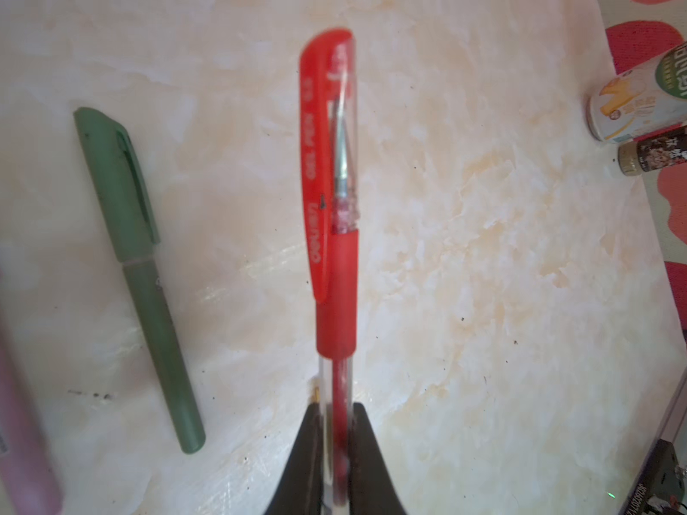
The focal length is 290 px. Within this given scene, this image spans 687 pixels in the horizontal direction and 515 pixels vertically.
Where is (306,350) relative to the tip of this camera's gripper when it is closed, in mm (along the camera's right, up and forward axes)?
(-17, 1, 64)

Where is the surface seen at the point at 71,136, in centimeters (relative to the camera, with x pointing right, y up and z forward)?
(-11.4, 4.7, 11.5)

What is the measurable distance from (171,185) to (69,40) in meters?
0.067

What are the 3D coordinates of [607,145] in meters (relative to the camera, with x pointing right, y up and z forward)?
(0.317, 0.126, 0.355)

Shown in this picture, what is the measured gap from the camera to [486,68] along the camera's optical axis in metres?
0.252

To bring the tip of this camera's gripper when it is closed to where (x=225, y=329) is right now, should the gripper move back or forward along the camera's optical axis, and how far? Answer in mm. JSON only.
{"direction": "forward", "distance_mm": 45}

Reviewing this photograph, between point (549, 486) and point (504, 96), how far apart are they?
0.321 m

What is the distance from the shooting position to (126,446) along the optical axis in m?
0.119

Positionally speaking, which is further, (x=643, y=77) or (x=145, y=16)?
(x=643, y=77)

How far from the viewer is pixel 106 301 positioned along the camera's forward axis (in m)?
0.118

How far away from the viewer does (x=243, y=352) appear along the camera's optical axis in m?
0.143

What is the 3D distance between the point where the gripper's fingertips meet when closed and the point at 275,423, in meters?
0.070

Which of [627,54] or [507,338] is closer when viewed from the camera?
[507,338]

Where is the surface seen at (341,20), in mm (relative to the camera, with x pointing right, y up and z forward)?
(-2, 143, 183)

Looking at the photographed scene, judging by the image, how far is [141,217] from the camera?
11.9 cm

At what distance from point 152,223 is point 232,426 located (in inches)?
3.81

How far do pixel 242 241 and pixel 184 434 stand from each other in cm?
8.4

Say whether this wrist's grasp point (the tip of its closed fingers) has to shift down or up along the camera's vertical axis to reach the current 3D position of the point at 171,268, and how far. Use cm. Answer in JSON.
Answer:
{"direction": "up", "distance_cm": 4.4}

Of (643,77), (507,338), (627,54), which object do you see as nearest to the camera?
(507,338)

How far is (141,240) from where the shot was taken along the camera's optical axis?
11.6 centimetres

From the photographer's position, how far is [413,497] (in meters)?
0.188

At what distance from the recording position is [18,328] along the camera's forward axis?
0.345 ft

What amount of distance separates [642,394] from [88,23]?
22.64 inches

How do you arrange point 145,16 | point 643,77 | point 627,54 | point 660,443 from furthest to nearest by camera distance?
point 627,54 → point 660,443 → point 643,77 → point 145,16

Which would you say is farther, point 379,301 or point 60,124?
point 379,301

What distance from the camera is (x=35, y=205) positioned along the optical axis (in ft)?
0.358
